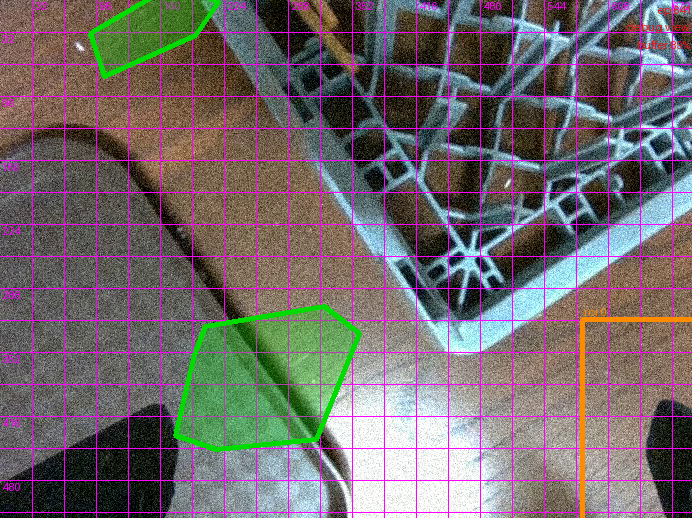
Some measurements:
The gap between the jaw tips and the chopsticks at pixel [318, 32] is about 0.240 m.
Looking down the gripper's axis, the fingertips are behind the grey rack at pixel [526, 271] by 0.193 m.
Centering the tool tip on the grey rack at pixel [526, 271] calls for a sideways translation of 0.073 m right.
